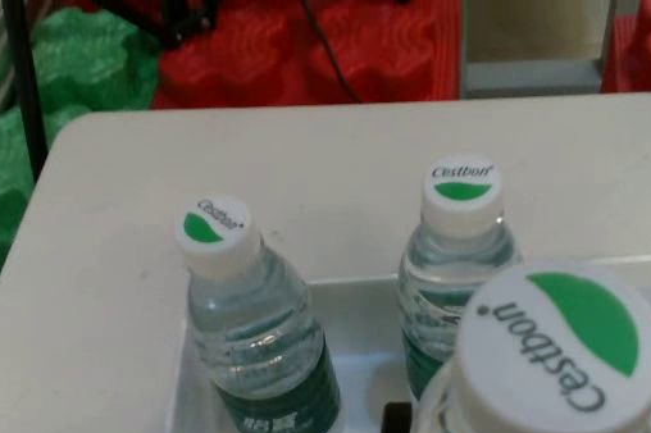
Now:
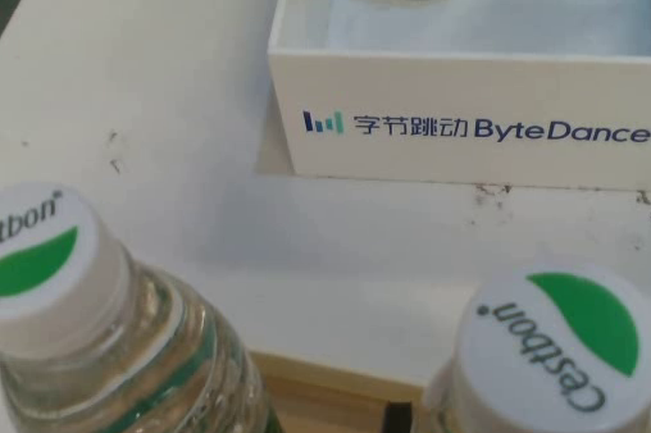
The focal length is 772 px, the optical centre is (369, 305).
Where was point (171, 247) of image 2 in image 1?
out of view
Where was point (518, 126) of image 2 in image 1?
out of view
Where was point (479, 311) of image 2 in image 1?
moved
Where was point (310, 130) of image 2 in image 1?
out of view
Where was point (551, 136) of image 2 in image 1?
out of view
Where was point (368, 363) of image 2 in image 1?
out of view
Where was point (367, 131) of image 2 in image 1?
out of view
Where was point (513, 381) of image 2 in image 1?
moved
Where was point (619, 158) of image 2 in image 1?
out of view
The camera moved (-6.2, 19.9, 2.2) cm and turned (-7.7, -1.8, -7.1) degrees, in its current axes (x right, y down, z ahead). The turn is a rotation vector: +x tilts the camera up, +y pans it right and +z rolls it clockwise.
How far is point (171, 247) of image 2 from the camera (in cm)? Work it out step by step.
In image 1: out of view, so can't triangulate
Estimated depth ≈ 37.6 cm
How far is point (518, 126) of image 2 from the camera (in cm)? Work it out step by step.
In image 1: out of view, so can't triangulate
Estimated depth ≈ 34.0 cm
